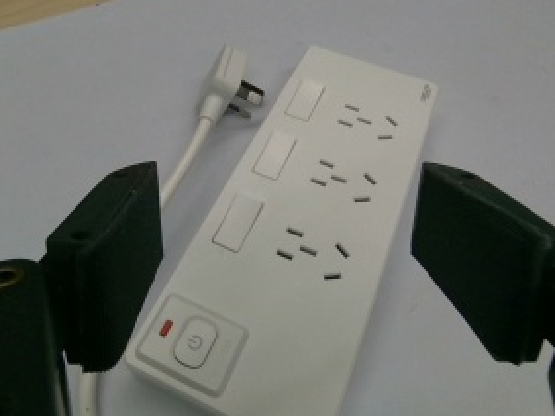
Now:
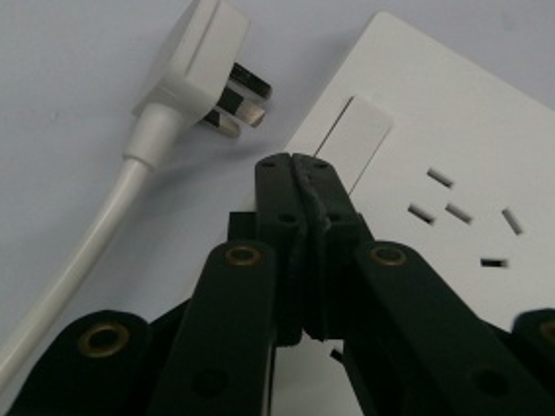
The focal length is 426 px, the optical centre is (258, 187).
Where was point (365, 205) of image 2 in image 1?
[316, 123]
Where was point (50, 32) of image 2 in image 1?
[144, 85]
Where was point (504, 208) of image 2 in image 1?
[387, 115]
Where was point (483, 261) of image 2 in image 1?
[379, 138]
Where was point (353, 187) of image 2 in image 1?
[309, 117]
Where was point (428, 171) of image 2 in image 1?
[345, 106]
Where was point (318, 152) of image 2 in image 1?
[290, 104]
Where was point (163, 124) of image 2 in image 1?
[216, 102]
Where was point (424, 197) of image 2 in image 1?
[345, 116]
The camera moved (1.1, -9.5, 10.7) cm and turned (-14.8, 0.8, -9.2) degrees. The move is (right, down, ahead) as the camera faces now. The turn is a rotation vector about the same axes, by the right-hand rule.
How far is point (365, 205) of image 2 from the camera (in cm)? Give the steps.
In image 1: (316, 123)
Lens distortion: small
Corrected for the turn = (316, 123) rotated by (14.8, -0.8, 9.2) degrees = (333, 15)
Parallax in y = 15 - 205 = -190 px
Pixels from centre = 15 - 187 = -172 px
Depth = (focal length * move down - pixels from centre * move ahead) / parallax = (426 * (-9.5) - (-172) * 10.7) / (-190) = (-4047 - (-1840.4)) / (-190) = -2206.6 / (-190) = 11.6 cm
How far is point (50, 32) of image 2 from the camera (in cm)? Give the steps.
In image 1: (144, 85)
Lens distortion: small
Corrected for the turn = (144, 85) rotated by (14.8, -0.8, 9.2) degrees = (154, -63)
Parallax in x = 154 - 50 = 104 px
Pixels from centre = 154 - 258 = -104 px
Depth = (focal length * move right - pixels from centre * move ahead) / parallax = (426 * 1.1 - (-104) * 10.7) / 104 = (468.6 - (-1112.8)) / 104 = 1581.4 / 104 = 15.2 cm
